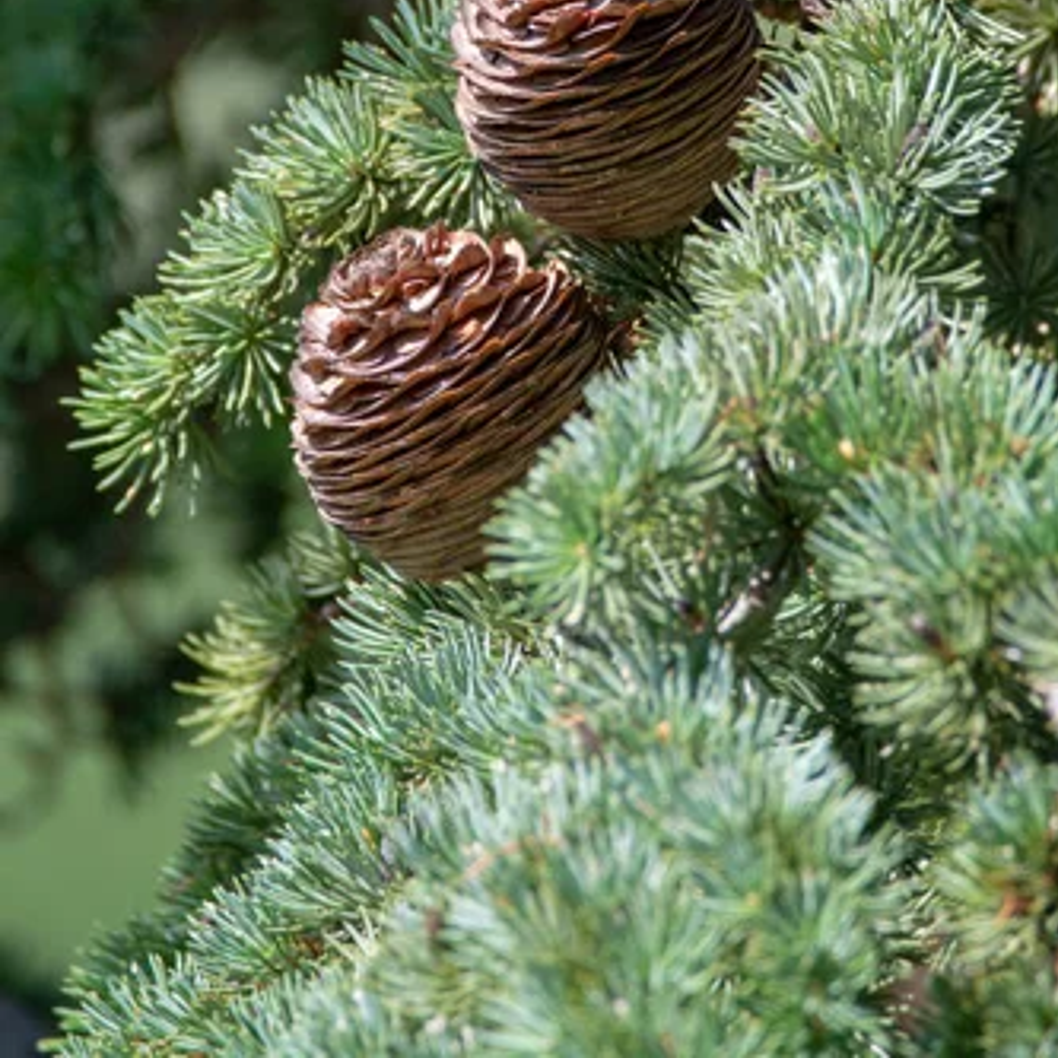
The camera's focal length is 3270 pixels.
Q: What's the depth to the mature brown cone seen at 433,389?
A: 66.5 centimetres
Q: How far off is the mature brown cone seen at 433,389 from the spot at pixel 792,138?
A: 8.9 centimetres
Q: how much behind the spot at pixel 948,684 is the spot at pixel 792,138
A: 10.2 centimetres
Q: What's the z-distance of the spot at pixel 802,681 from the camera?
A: 60.9 centimetres
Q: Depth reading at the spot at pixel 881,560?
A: 55.5 centimetres
